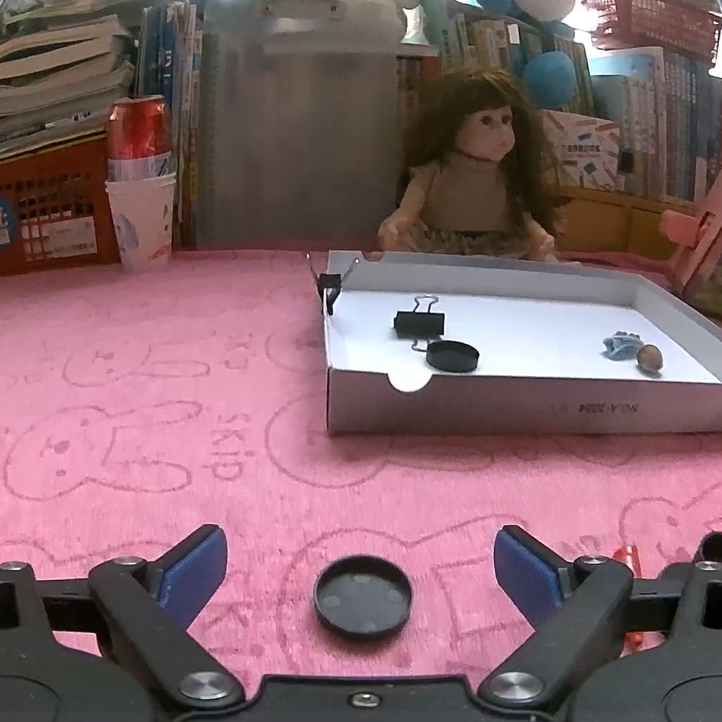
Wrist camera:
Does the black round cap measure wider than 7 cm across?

Nope.

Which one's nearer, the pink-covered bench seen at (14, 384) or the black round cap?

The black round cap.

